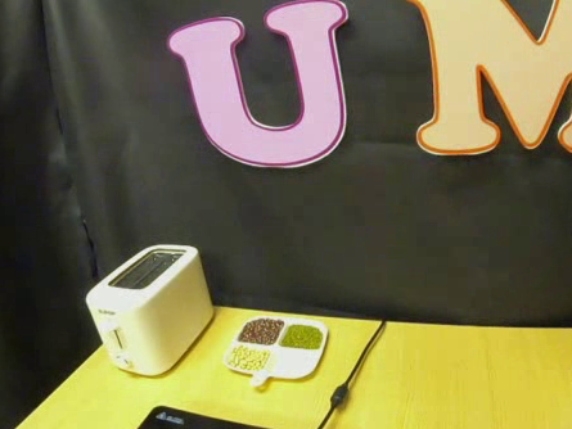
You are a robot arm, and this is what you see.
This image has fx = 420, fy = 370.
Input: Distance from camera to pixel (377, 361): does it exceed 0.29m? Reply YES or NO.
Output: YES.
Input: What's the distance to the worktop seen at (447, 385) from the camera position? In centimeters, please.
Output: Around 49.2cm.
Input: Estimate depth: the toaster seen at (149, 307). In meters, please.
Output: Around 0.546m.
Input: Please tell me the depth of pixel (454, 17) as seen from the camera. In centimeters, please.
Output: Around 44.5cm.
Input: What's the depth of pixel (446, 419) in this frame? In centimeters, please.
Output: Around 43.5cm.
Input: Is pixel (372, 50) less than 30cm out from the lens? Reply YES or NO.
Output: NO.
